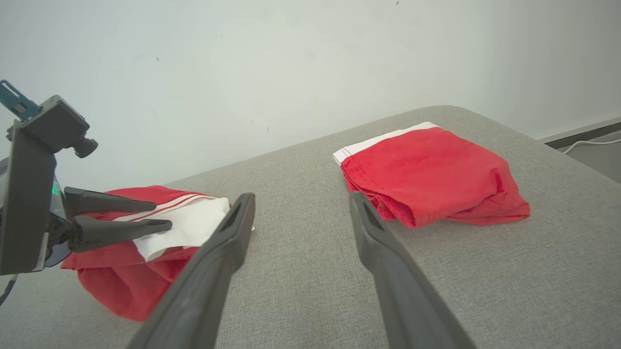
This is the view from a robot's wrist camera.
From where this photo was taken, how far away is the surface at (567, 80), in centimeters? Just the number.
66.9
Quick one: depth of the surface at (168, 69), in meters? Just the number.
0.549
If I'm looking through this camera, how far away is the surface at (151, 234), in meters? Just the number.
0.231
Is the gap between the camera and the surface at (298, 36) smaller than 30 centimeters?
No.
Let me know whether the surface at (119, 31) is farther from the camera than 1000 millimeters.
No.
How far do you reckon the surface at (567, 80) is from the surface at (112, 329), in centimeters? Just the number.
115.9
